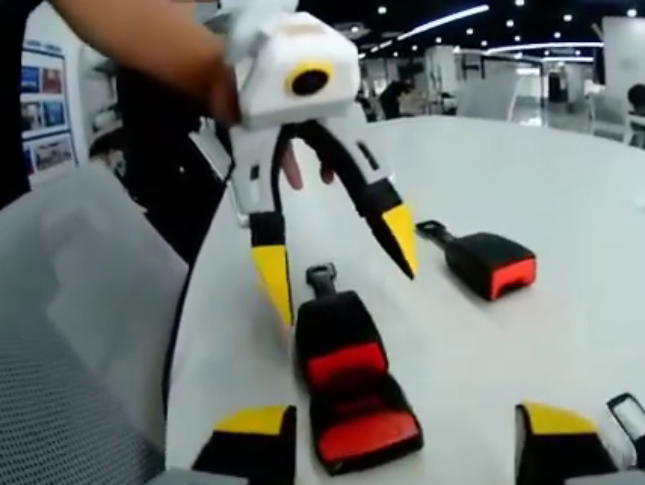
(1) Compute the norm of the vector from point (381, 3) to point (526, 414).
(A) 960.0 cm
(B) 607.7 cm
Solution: B
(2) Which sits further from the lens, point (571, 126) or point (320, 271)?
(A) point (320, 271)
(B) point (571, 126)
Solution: B
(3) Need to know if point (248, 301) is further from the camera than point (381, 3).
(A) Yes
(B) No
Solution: B
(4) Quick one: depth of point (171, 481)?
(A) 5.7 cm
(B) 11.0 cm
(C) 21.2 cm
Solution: A
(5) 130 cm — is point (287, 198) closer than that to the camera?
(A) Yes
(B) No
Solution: A
